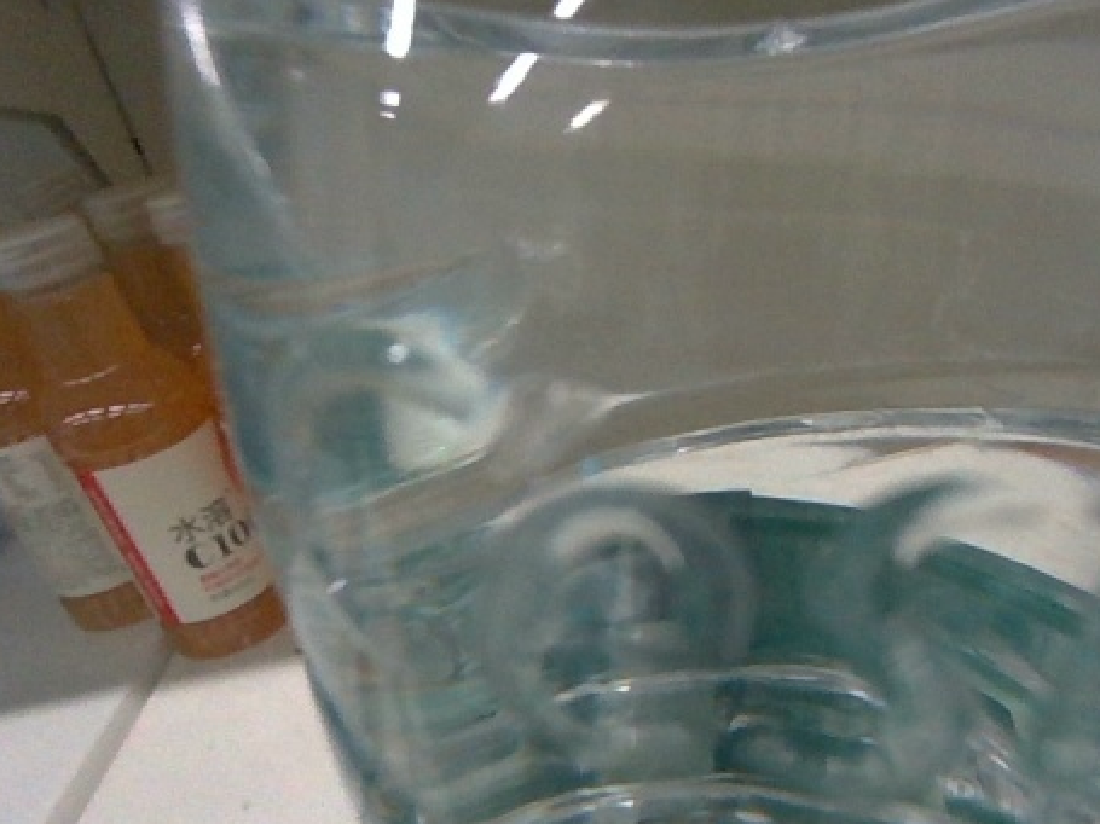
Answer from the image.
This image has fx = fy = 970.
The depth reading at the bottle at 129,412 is 38.8 cm.
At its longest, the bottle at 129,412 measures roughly 19.3 cm.
